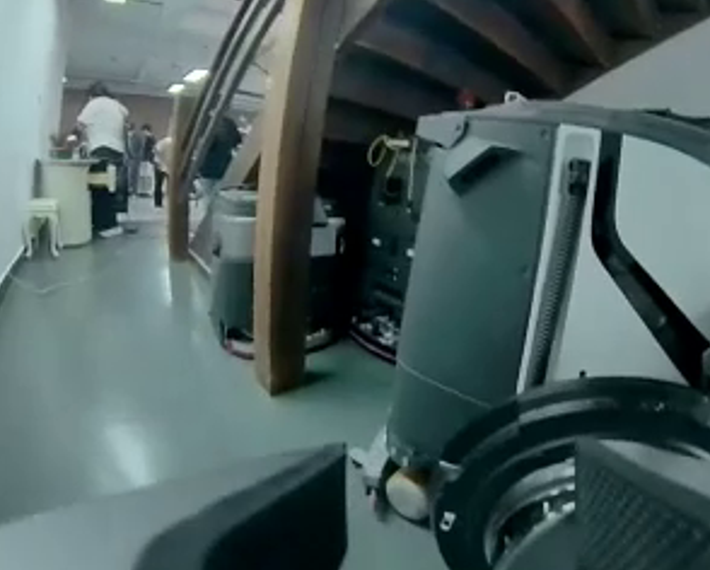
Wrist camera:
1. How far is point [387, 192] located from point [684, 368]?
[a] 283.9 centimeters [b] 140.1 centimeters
b
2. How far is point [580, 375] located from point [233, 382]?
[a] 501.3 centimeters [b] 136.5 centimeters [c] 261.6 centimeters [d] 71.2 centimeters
b
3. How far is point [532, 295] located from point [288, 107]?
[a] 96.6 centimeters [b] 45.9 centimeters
a
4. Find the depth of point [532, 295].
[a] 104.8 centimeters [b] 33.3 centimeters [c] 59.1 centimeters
c
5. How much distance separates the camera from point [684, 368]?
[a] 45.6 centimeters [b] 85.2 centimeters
a
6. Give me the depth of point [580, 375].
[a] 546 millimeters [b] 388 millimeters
a
